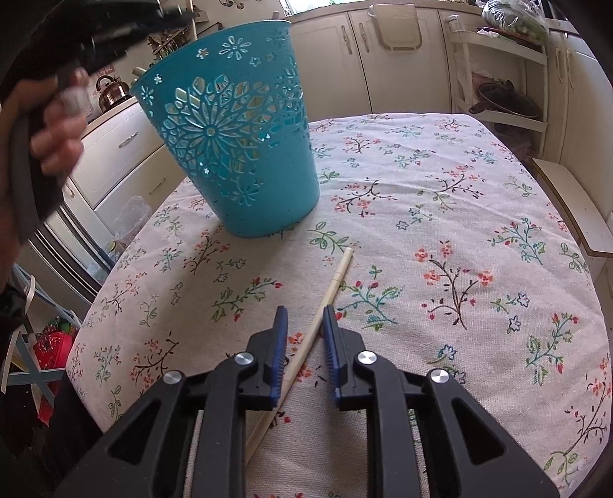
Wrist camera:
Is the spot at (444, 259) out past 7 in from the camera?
No
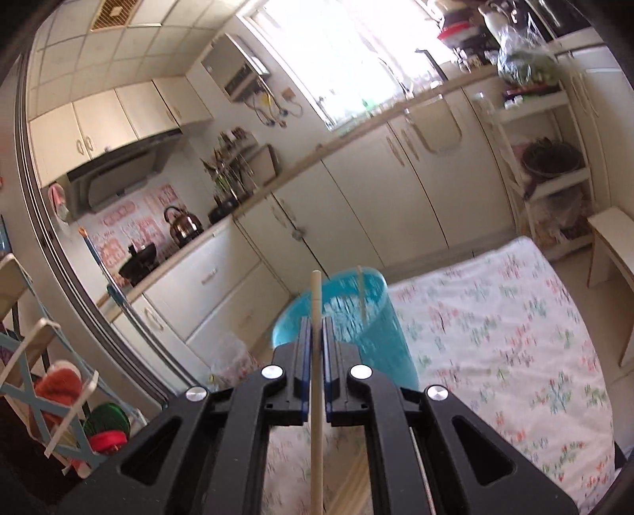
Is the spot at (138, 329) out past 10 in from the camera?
Yes
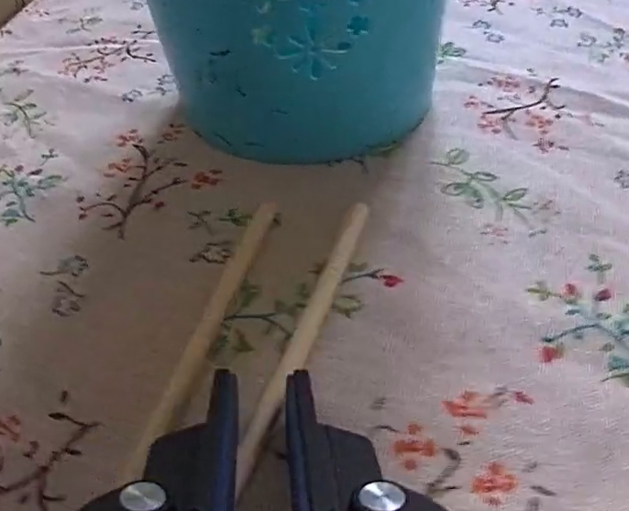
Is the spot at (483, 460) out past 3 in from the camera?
Yes
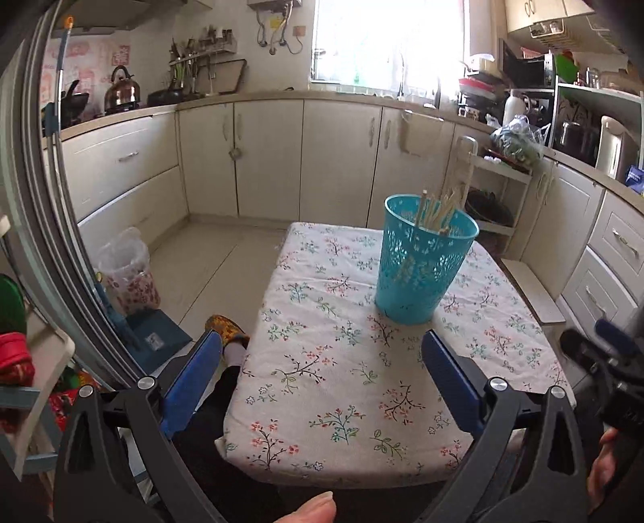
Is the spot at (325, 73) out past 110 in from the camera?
No
